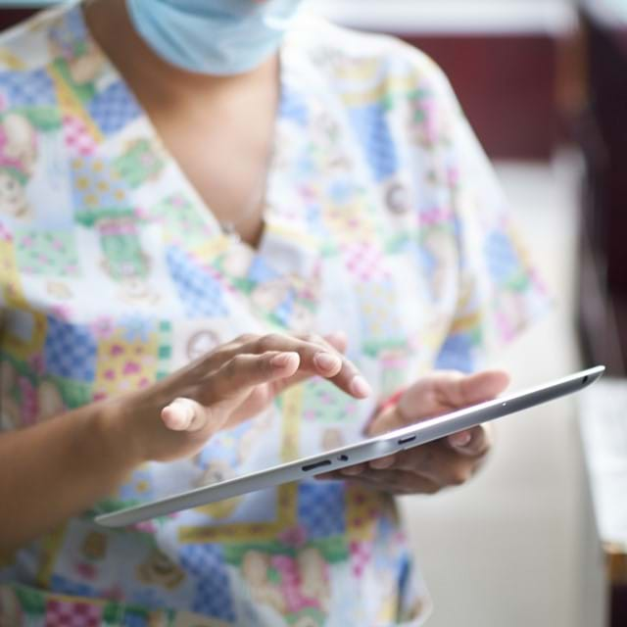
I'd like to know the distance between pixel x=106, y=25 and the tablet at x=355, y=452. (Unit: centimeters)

About 33.1 cm apart.

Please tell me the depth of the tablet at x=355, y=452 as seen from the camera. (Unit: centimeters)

Its depth is about 78.1 cm.

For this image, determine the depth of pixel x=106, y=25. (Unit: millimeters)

It's roughly 986 mm from the lens.

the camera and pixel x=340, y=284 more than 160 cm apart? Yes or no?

No.

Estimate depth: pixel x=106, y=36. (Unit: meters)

0.985 m from the camera.

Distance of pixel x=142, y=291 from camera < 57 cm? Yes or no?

No.

